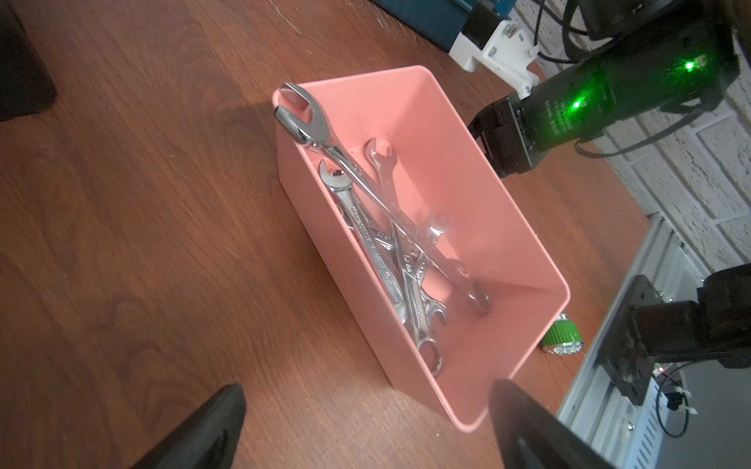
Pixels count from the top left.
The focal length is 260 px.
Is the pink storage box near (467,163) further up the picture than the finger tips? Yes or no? Yes.
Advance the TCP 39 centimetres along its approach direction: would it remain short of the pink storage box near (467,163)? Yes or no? No
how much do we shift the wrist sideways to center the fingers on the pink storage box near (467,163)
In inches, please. The horizontal offset in the image from the tool tip to the pink storage box near (467,163) is 3.5 inches right.
